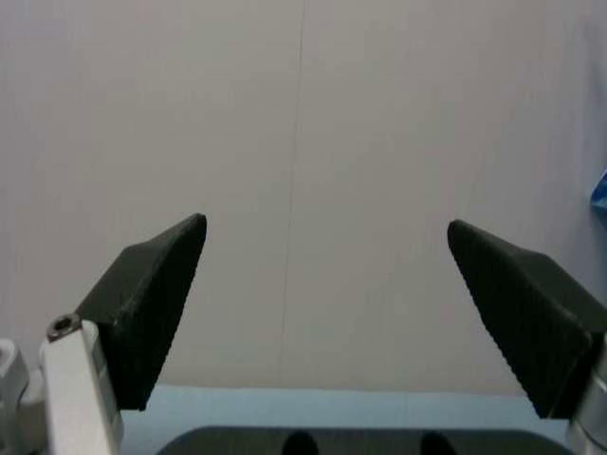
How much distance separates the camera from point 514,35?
66.0 cm

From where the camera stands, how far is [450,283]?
2.152 feet

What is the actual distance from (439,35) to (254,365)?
0.629 m

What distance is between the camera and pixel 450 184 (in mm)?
649

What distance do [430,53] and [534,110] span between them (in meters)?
0.262

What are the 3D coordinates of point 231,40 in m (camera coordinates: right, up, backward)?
(-0.125, 0.259, -0.561)

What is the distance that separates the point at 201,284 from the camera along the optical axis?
574 millimetres

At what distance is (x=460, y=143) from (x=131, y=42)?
64.8 cm

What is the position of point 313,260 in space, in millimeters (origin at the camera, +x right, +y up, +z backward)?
(25, -46, -610)

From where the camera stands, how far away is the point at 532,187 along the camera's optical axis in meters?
0.675

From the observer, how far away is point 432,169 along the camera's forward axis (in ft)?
2.113

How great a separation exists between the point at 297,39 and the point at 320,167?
18.9cm

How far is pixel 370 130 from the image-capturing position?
2.053 ft

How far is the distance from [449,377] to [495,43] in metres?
0.546

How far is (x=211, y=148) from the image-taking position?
555mm

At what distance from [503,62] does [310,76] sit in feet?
1.414

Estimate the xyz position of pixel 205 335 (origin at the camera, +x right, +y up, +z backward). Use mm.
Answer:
(-177, -147, -572)

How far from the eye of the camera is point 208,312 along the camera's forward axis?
57.4 cm
